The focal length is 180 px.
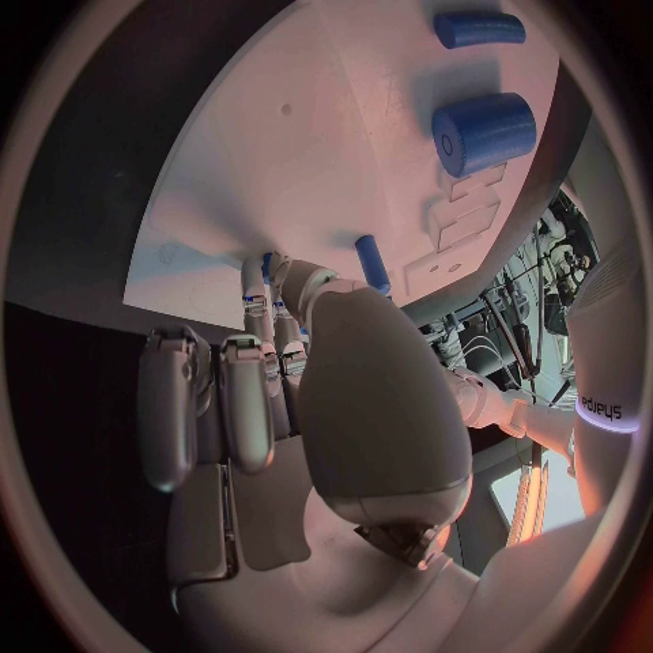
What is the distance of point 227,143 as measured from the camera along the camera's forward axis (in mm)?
62

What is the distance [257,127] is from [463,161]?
0.328 feet

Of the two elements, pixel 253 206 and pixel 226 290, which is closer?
pixel 253 206

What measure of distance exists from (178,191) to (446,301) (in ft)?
1.90

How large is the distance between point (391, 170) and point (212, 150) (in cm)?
10.3

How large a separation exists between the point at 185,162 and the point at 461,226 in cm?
20.9

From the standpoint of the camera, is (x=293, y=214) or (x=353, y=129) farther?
(x=293, y=214)

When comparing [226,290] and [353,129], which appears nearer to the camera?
[353,129]

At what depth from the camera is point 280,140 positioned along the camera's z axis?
0.07 metres

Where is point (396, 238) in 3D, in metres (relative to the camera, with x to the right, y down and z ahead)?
(0.073, -0.067, 0.160)

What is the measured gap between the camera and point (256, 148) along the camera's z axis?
69 mm

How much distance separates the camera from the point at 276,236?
124 mm

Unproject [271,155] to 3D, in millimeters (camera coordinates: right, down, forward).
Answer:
(-25, -68, 75)

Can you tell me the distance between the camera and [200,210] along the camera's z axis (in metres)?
0.09

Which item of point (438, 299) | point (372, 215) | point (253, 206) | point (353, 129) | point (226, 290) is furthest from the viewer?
point (438, 299)

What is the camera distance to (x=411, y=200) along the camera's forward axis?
0.395 feet

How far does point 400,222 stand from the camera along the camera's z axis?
14.1 cm

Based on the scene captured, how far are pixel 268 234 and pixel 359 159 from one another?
0.238 ft

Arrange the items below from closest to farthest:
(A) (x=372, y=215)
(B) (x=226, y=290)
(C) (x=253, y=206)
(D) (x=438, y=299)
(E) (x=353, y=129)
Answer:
(E) (x=353, y=129), (C) (x=253, y=206), (A) (x=372, y=215), (B) (x=226, y=290), (D) (x=438, y=299)

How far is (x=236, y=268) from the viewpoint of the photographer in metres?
0.14

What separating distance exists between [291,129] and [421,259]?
194 millimetres

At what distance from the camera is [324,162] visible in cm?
8.5

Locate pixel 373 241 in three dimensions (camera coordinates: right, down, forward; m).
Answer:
(0.041, -0.053, 0.134)
